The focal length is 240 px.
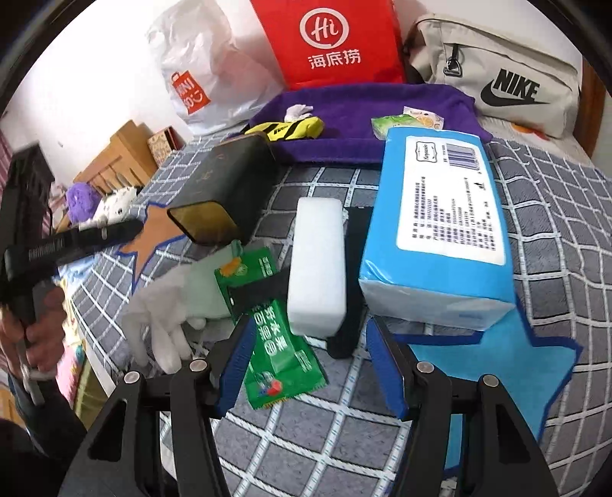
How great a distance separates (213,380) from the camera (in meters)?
0.067

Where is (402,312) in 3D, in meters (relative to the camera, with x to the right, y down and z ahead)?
(0.059, 0.034, 0.141)

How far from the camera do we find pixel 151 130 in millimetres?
694

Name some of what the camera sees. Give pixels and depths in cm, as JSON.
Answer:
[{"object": "blue plastic-wrapped tissue pack", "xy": [439, 229], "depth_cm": 11.5}, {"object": "green foil sachet", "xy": [275, 344], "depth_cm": 16.0}, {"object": "white rectangular foam block", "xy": [317, 267], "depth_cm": 12.8}]

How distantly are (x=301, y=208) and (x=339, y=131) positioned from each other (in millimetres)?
216

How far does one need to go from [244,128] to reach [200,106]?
161mm

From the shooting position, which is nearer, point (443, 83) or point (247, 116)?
point (443, 83)

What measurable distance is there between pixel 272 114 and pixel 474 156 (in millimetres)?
352

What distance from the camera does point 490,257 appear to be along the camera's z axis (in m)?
0.098

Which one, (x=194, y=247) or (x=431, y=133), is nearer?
(x=431, y=133)

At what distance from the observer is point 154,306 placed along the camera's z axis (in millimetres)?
163

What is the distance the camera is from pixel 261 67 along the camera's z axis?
0.352 m

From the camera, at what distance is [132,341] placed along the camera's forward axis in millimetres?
161

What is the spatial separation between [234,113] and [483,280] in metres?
0.491

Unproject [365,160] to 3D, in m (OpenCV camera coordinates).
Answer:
(0.057, -0.106, 0.230)

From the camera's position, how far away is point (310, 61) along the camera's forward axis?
318 mm

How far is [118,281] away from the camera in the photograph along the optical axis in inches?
10.57
